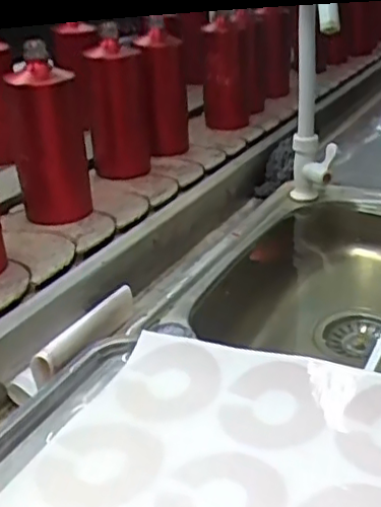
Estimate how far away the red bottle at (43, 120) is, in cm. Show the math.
Edge pixels: (32, 39), (60, 224)
True size ≈ 23.0 cm
Apparent size = sqrt((60 - 32)^2 + (224 - 39)^2) = 187 px
Focal length ≈ 660 px
Depth = focal length * true size / apparent size = 660 * 23.0 / 187 = 81.2 cm
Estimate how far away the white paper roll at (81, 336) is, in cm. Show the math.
Edge pixels: (32, 375), (132, 297)
True size ≈ 11.5 cm
Apparent size = sqrt((132 - 32)^2 + (375 - 297)^2) = 127 px
Depth = focal length * true size / apparent size = 660 * 11.5 / 127 = 59.8 cm
